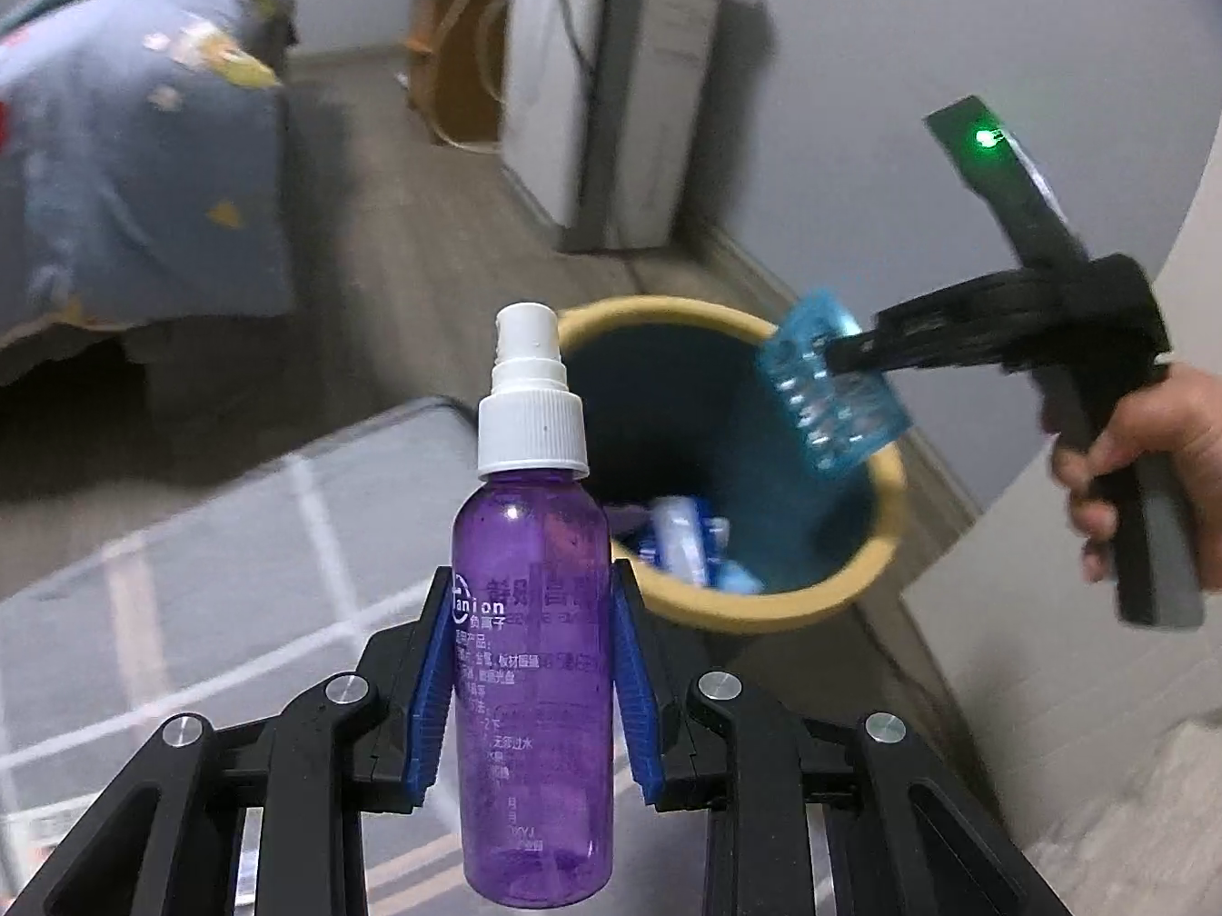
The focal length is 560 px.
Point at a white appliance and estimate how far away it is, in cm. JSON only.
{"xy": [593, 125], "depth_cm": 79.3}
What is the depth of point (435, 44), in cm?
112.8
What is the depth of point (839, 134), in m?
0.622
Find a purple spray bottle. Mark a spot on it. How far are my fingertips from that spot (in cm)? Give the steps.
Where the fingertips would meet: at (536, 591), depth ~ 13.1 cm
Purple spray bottle: at (533, 552), depth ~ 10.0 cm
Ahead = object depth - fingertip depth = 10.0 - 13.1 = -3.1 cm
Right of the fingertips ~ 0.0 cm
Down from the fingertips ~ -1.6 cm
Total distance = sqrt(ahead**2 + right**2 + down**2) = sqrt((-3.1)**2 + 0.0**2 + (-1.6)**2) = 3.5 cm
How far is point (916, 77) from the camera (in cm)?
46.2
